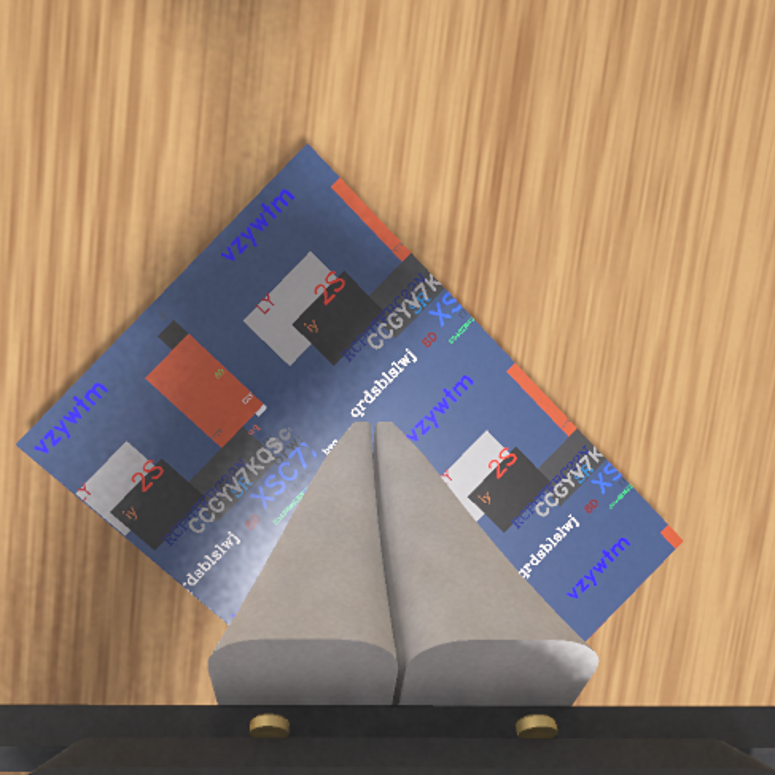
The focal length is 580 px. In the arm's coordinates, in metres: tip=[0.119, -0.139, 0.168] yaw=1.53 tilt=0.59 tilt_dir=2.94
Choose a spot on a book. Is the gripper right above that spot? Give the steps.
Book: at (309, 365)
Going straight down, the gripper lands at: (322, 392)
Offset right in the picture ≈ -0.005 m
Offset up in the picture ≈ 0.011 m
Picture right, in the arm's axes = (cos(yaw), sin(yaw)) = (cos(1.53), sin(1.53)) = (0.041, 0.999)
Picture up, in the arm's axes = (-sin(yaw), cos(yaw)) = (-0.999, 0.041)
Move = offset right × picture right + offset up × picture up = -0.005 × (0.041, 0.999) + 0.011 × (-0.999, 0.041) = (-0.011, -0.005) m
Goal = tip + move = (0.119, -0.139) + (-0.011, -0.005) = (0.108, -0.144) m
Length of the move = √((-0.011)² + (-0.005)²) = 0.012 m
Lined up (within 0.02 m)? 0.012 < 0.02, so yes
